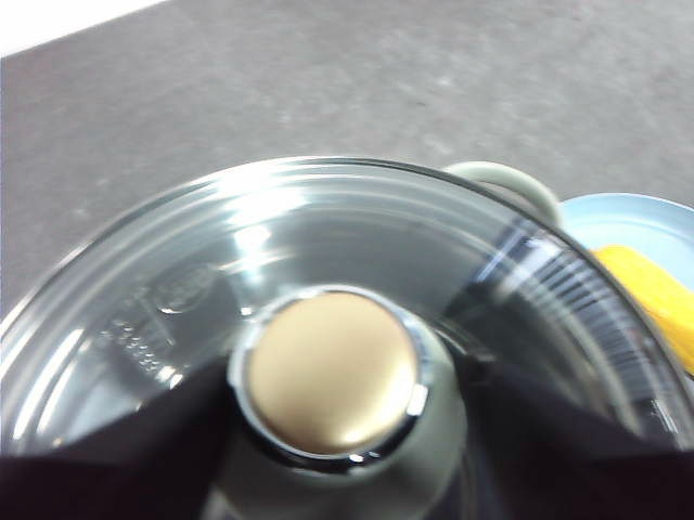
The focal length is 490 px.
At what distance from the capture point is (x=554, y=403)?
0.315 ft

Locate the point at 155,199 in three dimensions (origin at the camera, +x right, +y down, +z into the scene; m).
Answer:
(-0.082, -0.025, 0.204)

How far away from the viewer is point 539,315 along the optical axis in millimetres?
201

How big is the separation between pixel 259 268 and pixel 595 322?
13.9cm

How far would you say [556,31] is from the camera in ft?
1.662

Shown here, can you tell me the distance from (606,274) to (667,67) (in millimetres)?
406

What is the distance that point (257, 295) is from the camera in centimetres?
21.8

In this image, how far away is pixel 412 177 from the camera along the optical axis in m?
0.218

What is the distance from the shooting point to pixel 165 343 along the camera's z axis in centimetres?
20.3

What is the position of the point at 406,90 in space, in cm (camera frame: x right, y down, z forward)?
(4.7, -15.7, 45.4)

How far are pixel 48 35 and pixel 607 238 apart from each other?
0.541 metres

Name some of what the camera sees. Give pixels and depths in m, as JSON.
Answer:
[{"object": "knob", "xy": [331, 373], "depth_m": 0.111}]

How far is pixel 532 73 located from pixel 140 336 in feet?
1.405

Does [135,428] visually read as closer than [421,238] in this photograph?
Yes

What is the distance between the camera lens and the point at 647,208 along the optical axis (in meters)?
0.367

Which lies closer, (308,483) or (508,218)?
(308,483)

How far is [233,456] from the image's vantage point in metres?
0.112

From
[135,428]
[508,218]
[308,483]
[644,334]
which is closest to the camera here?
[135,428]
